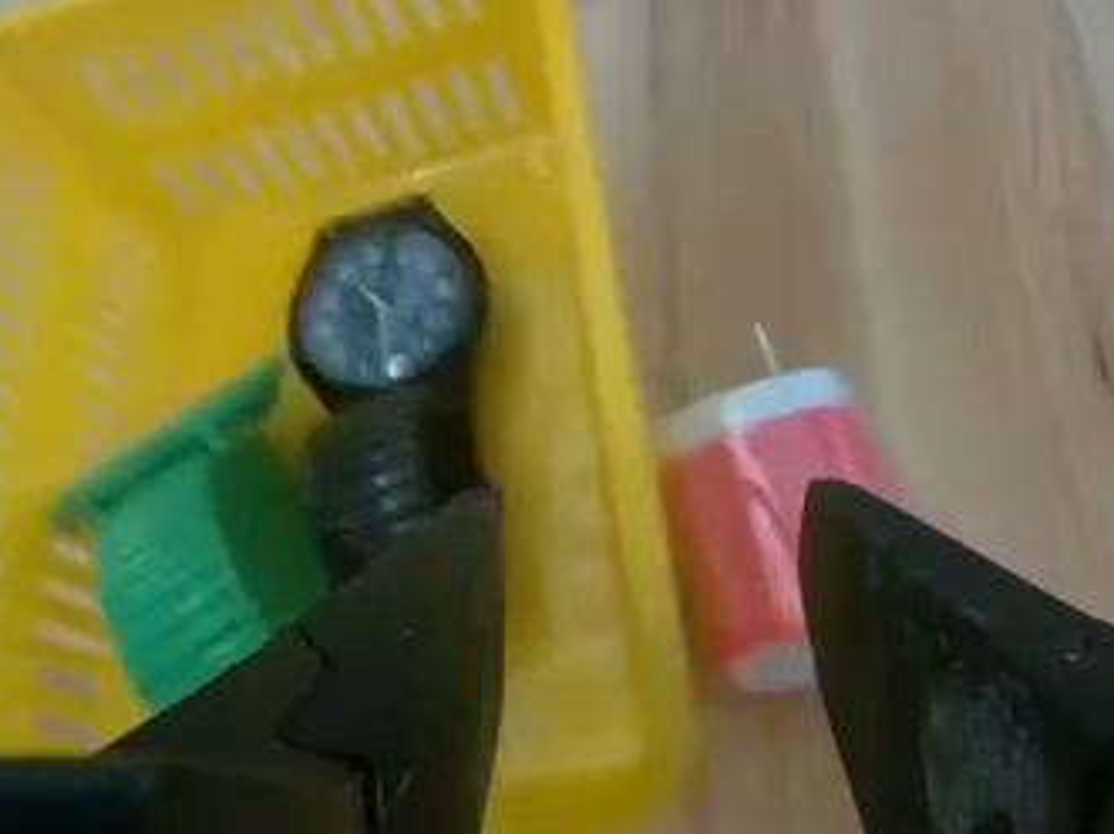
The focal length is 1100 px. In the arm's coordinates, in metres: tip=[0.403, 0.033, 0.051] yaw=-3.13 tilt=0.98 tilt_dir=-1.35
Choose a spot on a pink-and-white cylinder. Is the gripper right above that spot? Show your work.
Pink-and-white cylinder: pixel (762, 529)
Going straight down, the gripper lands at: (670, 543)
Gap right in the picture ≈ 0.006 m
Gap up in the picture ≈ 0.013 m
Picture right, in the arm's axes = (cos(yaw), sin(yaw)) = (cos(-3.13), sin(-3.13)) = (-1.000, -0.012)
Picture up, in the arm's axes = (-sin(yaw), cos(yaw)) = (0.012, -1.000)
Move = gap right × picture right + gap up × picture up = 0.006 × (-1.000, -0.012) + 0.013 × (0.012, -1.000) = (-0.006, -0.013) m
Target = tip + move = (0.403, 0.033) + (-0.006, -0.013) = (0.397, 0.020) m
Length of the move = √((-0.006)² + (-0.013)²) = 0.014 m
Lined up (within 0.02 m)? 0.014 < 0.02, so yes
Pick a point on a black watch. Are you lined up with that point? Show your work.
Black watch: pixel (381, 311)
Going straight down, the gripper lands at: (670, 543)
Gap right in the picture ≈ -0.055 m
Gap up in the picture ≈ 0.065 m
Picture right, in the arm's axes = (cos(yaw), sin(yaw)) = (cos(-3.13), sin(-3.13)) = (-1.000, -0.012)
Picture up, in the arm's axes = (-sin(yaw), cos(yaw)) = (0.012, -1.000)
Move = gap right × picture right + gap up × picture up = -0.055 × (-1.000, -0.012) + 0.065 × (0.012, -1.000) = (0.056, -0.064) m
Target = tip + move = (0.403, 0.033) + (0.056, -0.064) = (0.459, -0.031) m
Length of the move = √(0.056² + (-0.064)²) = 0.085 m
Lined up (within 0.02 m)? 0.085 ≥ 0.02, so no
